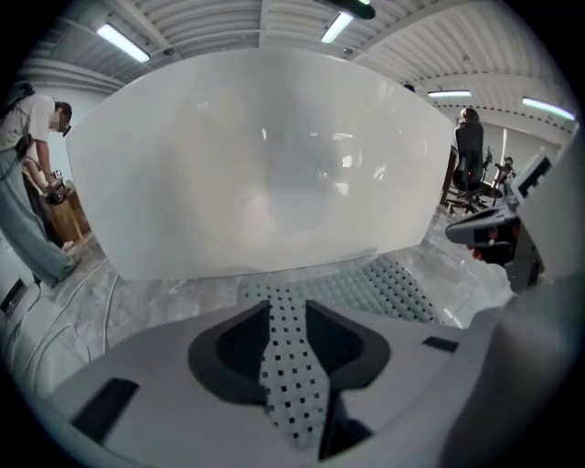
Need to know if pixel (362, 281) is further from the camera than pixel (284, 192). Reply YES or NO.
Answer: YES
Depth of pixel (378, 228) from the viewer? Use centimeters.
Answer: roughly 41.8 centimetres
Range to pixel (324, 146)? Use centimeters.
Answer: roughly 27.5 centimetres
Guess how far pixel (296, 188) is from the lens. Use centimeters.
Answer: roughly 31.0 centimetres
the depth at pixel (237, 140)? Use centimeters.
Answer: roughly 23.7 centimetres
What's the range from the camera to pixel (226, 189)? Use centimeters.
Answer: roughly 28.0 centimetres
